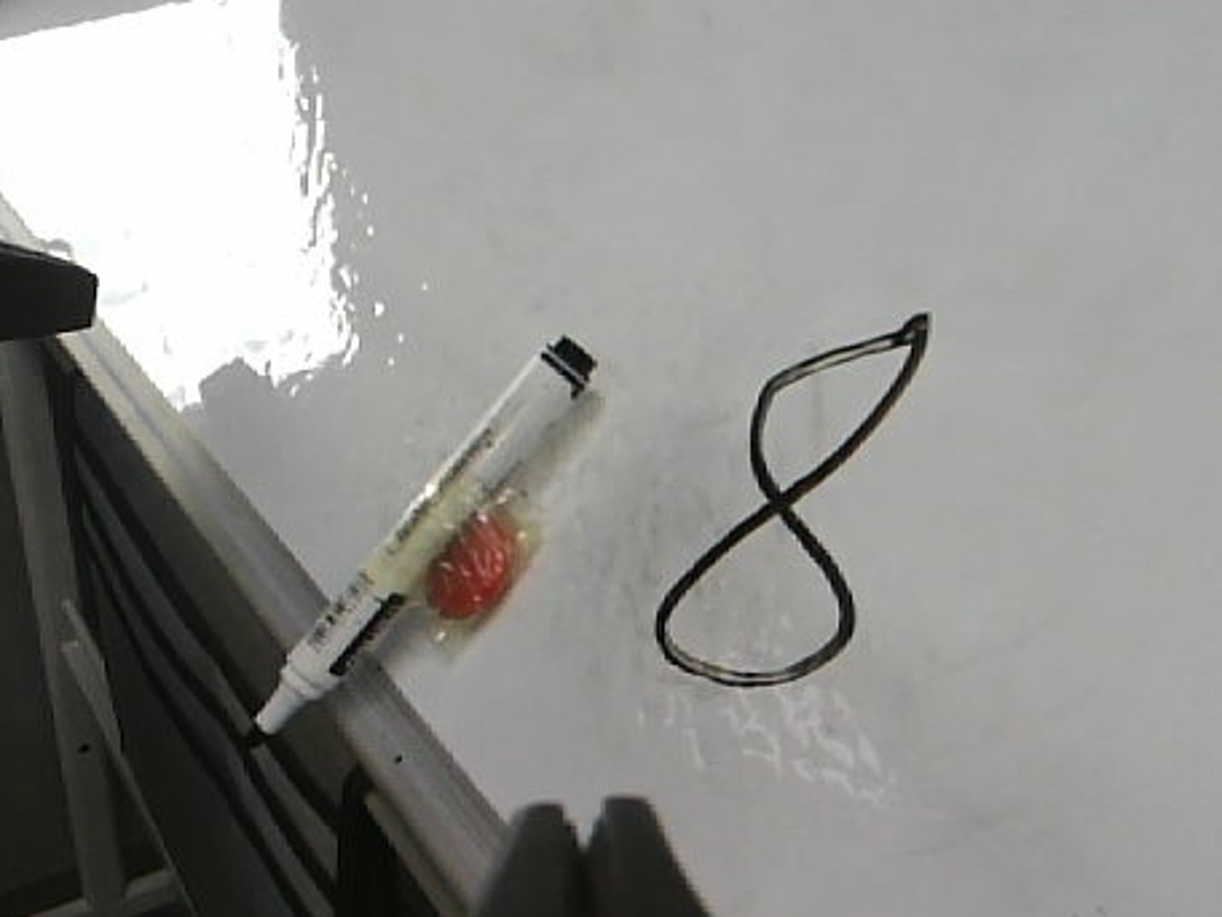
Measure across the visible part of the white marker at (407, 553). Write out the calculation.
Physical size ≈ 13.3 cm
Opposite edges: (258, 733), (581, 345)
Size in the image = √((581 − 258)² + (733 − 345)²) = 505 px
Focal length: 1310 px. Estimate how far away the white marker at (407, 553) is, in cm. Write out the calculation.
Depth = focal length × physical size / size in the image = 1310 × 13.3 / 505 = 34.5 cm
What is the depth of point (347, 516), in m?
0.406
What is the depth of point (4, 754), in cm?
116.2
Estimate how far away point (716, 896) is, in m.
0.277
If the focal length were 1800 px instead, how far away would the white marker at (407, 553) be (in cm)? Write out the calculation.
Depth = focal length × physical size / size in the image = 1800 × 13.3 / 505 = 47.4 cm
